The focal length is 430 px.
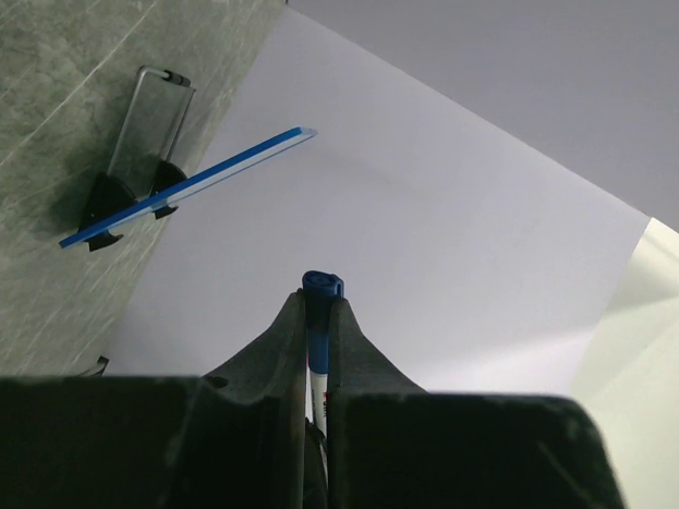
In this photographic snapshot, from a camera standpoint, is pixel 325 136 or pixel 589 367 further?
pixel 589 367

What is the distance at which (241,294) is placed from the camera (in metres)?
0.757

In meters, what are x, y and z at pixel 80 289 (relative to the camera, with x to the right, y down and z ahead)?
(-0.285, 0.038, 0.465)

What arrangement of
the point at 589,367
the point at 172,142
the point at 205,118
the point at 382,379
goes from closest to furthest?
the point at 382,379 → the point at 172,142 → the point at 205,118 → the point at 589,367

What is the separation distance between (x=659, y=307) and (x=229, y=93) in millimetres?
1077

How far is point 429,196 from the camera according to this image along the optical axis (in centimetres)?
83.6

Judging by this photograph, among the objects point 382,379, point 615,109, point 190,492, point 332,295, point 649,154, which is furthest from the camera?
point 649,154

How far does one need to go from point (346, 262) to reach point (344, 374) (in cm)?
71.6

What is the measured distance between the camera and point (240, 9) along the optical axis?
54.2 centimetres

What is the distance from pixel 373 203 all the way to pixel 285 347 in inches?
28.67

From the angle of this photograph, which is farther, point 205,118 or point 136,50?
point 205,118

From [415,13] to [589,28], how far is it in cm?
25.9

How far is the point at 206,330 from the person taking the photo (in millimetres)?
744

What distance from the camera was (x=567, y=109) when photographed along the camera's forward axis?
759 mm

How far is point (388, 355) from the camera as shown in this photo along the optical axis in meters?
0.813

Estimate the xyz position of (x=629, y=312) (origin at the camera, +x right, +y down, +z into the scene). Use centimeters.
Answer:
(68.8, 13.7, 99.9)

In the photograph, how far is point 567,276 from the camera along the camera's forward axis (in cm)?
89.9

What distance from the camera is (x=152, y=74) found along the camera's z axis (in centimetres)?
39.2

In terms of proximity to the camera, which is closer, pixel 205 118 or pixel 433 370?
pixel 205 118

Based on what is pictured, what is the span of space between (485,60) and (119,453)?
0.821 m

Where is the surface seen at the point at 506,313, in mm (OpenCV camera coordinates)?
(341, 120, 868)

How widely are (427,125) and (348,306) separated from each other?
30.58 inches

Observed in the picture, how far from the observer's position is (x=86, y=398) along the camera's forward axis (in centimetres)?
3.4
